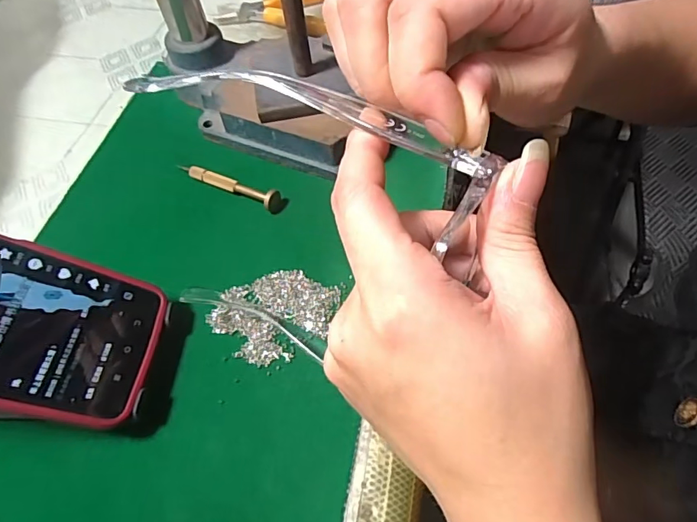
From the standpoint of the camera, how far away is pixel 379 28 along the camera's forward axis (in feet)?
0.476

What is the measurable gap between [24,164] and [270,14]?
0.826ft

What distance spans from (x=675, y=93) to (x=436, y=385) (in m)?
0.263

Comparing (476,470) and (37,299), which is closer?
(476,470)

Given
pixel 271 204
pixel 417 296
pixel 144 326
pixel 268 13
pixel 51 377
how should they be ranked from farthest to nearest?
pixel 268 13 → pixel 271 204 → pixel 144 326 → pixel 51 377 → pixel 417 296

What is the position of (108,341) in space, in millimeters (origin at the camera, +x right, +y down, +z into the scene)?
(-127, 43, 261)

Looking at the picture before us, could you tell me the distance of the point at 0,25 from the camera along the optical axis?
0.499 metres

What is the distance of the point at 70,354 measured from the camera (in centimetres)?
24.9

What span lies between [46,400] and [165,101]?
0.880 feet

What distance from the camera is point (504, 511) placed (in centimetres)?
13.2

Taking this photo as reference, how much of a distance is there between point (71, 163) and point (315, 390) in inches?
10.59

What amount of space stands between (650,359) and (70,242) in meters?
0.466

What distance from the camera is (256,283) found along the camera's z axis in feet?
1.009

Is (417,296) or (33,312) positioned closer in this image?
(417,296)

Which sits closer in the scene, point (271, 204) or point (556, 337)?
point (556, 337)

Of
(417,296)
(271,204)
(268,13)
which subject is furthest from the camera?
(268,13)

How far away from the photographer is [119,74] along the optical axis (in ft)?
1.450

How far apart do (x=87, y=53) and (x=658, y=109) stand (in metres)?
0.486

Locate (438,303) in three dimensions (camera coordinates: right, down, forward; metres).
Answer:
(0.024, 0.011, 0.125)

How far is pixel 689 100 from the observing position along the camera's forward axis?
0.284m

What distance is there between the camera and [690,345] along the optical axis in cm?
20.3

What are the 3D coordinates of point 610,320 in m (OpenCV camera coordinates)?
(0.257, 0.059, 0.449)

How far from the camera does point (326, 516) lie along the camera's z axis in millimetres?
234
